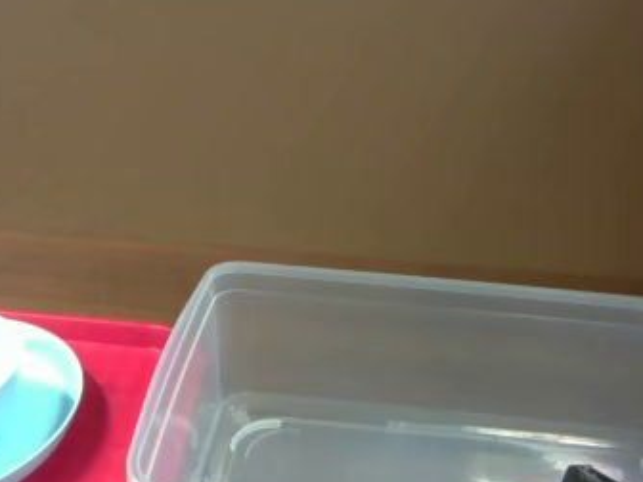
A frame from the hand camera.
[request] From this vantage point, how far off is pixel x=605, y=299?
[reply] approx. 35.7cm
[request] From this vantage point, how far off is pixel x=607, y=352?
[reply] approx. 36.2cm
[request] Please give distance of pixel x=83, y=240 from pixel x=605, y=299.
[reply] approx. 47.4cm
[request] Estimate the camera's range to pixel x=83, y=240.
[reply] approx. 61.3cm
[request] Tell me the distance from the viewpoint to pixel x=599, y=354.
[reply] approx. 36.3cm
[request] what is distance of pixel x=67, y=88 to the camera
[reply] approx. 56.5cm
[request] Looking at this photo, what's the depth of pixel x=119, y=35?
[reply] approx. 54.6cm
